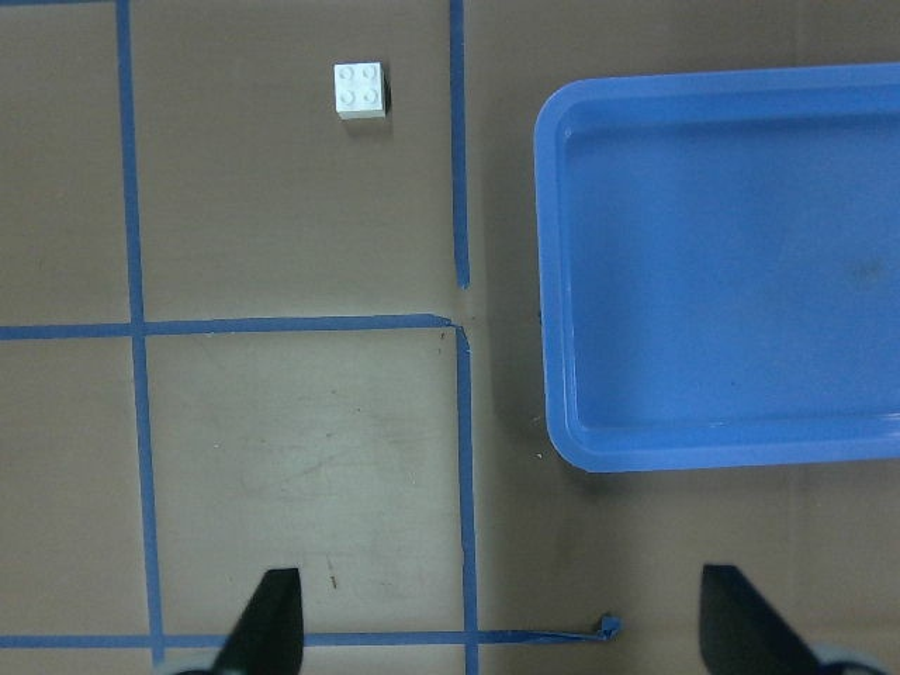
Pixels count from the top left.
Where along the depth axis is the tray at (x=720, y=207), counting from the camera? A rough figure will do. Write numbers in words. four hundred sixty-four millimetres
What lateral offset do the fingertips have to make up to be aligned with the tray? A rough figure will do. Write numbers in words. right by one hundred seventy-five millimetres
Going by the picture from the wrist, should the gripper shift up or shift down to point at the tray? up
